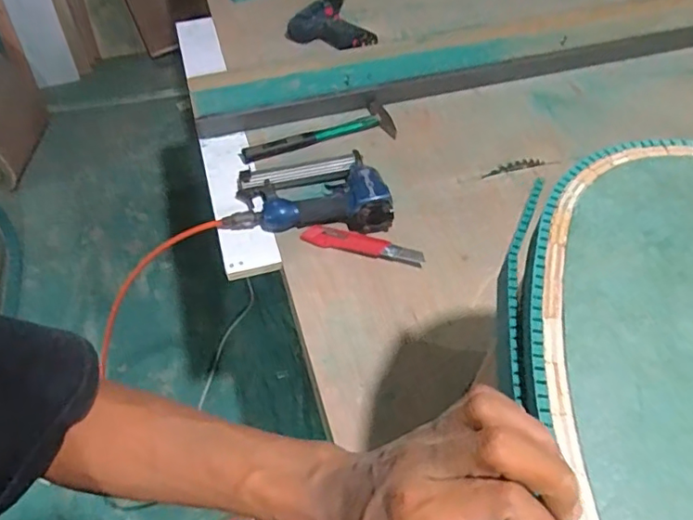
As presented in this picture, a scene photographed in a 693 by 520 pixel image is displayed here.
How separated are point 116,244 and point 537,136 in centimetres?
138.7

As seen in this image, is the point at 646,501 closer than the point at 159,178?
Yes

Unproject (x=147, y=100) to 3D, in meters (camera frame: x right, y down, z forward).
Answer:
(-0.832, -0.663, 2.241)

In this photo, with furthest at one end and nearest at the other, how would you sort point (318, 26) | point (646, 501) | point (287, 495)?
point (318, 26)
point (287, 495)
point (646, 501)

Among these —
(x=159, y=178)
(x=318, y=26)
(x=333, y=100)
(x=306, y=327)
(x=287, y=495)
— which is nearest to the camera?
(x=287, y=495)

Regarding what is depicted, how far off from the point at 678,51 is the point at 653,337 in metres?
1.010

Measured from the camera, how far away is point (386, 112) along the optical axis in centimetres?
99.4

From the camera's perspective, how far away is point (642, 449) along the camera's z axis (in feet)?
0.930

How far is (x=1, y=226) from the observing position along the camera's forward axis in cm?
174.8

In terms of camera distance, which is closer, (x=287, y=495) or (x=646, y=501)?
(x=646, y=501)

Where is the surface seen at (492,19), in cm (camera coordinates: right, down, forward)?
(30.9, -51.2, 119.5)

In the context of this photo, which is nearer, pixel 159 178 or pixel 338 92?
pixel 338 92

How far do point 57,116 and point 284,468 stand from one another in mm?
2274

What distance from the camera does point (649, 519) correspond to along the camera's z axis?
0.264 metres

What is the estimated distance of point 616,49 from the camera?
1.102 metres

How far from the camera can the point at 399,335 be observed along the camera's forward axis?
29.17 inches

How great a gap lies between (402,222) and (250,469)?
56.5 centimetres

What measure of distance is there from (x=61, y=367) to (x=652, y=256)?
0.378 m

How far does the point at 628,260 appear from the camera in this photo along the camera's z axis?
14.06 inches

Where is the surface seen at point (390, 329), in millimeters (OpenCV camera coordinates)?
(58, 93, 748)

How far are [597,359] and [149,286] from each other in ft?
5.297

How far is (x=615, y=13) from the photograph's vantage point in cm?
117.2

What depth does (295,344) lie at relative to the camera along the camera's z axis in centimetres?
159.7
